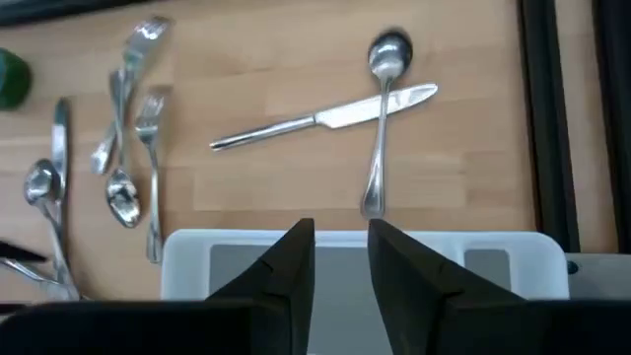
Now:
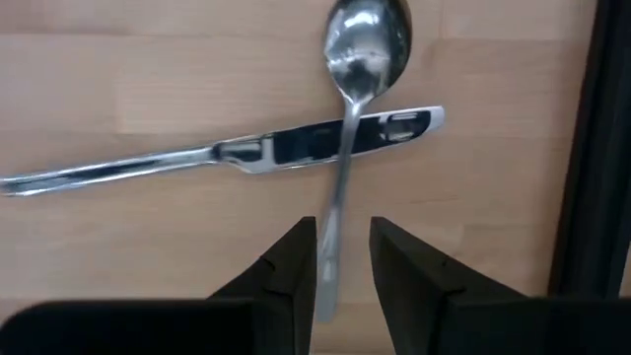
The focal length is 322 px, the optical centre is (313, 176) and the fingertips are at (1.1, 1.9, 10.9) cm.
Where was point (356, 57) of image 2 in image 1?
[384, 65]
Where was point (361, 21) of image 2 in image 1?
[386, 49]
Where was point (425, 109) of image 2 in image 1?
[426, 87]
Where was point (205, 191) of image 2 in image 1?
[308, 141]
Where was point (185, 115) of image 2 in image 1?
[299, 102]
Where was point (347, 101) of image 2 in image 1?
[381, 86]
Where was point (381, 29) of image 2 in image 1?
[395, 49]
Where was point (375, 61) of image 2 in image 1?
[394, 65]
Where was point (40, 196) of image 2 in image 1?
[228, 150]
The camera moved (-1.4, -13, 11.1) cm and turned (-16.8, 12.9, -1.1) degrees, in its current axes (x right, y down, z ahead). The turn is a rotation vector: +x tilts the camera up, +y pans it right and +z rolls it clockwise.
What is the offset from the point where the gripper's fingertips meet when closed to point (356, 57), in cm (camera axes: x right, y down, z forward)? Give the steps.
Same point in image 1: (384, 65)
Lens distortion: small
Without the rotation = (384, 65) rotated by (16.8, -12.9, 1.1) degrees = (319, -51)
Disparity in y = -51 - 57 = -108 px
Pixels from centre = -51 - 176 = -227 px
Depth = (focal length · move down - pixels from centre · move ahead) / disparity = (322 · (-13) - (-227) · 11.1) / (-108) = (-4186 - (-2519.7)) / (-108) = -1666.3 / (-108) = 15.4 cm
Right of the camera = (x - centre x) · depth / focal length = (356 - 313) · 15.4 / 322 = 2.1 cm
Down from the camera = (y - centre y) · depth / focal length = (57 - 176) · 15.4 / 322 = -5.7 cm
From the fingertips = (right, down, depth) - fingertips = (2.1, -5.7, 15.4) - (1.1, 1.9, 10.9) = (1.0, -7.6, 4.5) cm
Between the fingers? no
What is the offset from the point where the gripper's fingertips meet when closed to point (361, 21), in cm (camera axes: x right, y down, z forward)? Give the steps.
Same point in image 1: (386, 49)
Lens distortion: small
Without the rotation = (386, 49) rotated by (16.8, -12.9, 1.1) degrees = (322, -72)
Disparity in y = -72 - 21 = -93 px
Pixels from centre = -72 - 176 = -248 px
Depth = (focal length · move down - pixels from centre · move ahead) / disparity = (322 · (-13) - (-248) · 11.1) / (-93) = (-4186 - (-2752.8)) / (-93) = -1433.2 / (-93) = 15.4 cm
Right of the camera = (x - centre x) · depth / focal length = (361 - 313) · 15.4 / 322 = 2.3 cm
Down from the camera = (y - centre y) · depth / focal length = (21 - 176) · 15.4 / 322 = -7.4 cm
From the fingertips = (right, down, depth) - fingertips = (2.3, -7.4, 15.4) - (1.1, 1.9, 10.9) = (1.2, -9.3, 4.5) cm
Between the fingers? no
